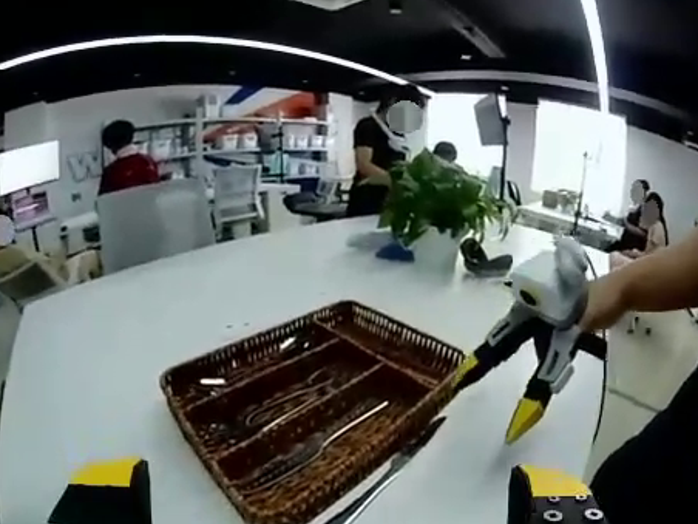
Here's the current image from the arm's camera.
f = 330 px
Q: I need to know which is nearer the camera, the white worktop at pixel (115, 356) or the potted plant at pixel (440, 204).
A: Closer: the white worktop
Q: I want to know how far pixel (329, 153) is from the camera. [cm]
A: Looks like 608.8 cm.
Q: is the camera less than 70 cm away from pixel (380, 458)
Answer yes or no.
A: Yes
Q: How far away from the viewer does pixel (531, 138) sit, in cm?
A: Somewhere near 415.6 cm.
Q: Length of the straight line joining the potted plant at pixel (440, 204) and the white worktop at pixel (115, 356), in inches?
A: Looks like 31.3 in.
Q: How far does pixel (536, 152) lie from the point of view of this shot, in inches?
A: Pixel (536, 152) sits about 163.0 in away.
